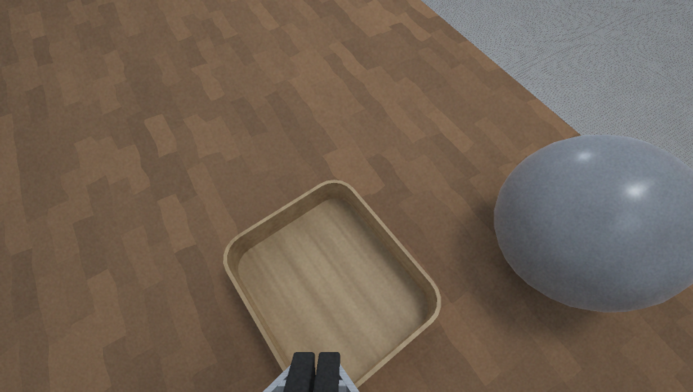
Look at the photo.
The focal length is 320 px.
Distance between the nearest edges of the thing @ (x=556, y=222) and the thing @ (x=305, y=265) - 1.2in
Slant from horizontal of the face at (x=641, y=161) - 10°
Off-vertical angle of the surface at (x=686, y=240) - 53°
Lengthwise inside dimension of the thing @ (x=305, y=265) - 2.9in
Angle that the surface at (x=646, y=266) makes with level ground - 50°
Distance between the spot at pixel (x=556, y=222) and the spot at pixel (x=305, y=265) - 4.0in
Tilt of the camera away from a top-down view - 28°
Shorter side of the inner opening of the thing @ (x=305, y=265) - 2.5in
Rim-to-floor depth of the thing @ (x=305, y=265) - 0.6in
